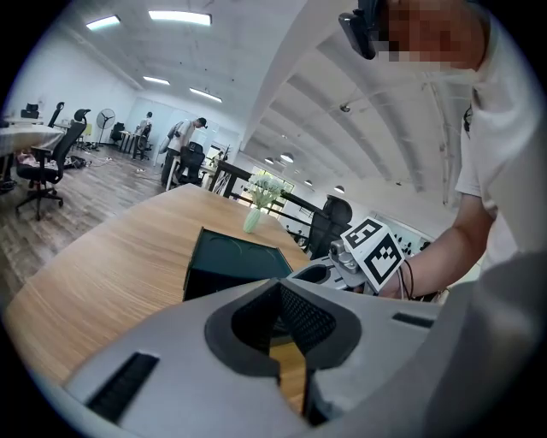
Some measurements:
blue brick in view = no
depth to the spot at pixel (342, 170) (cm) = 567
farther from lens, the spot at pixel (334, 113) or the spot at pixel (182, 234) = spot at pixel (334, 113)
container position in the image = (232, 261)
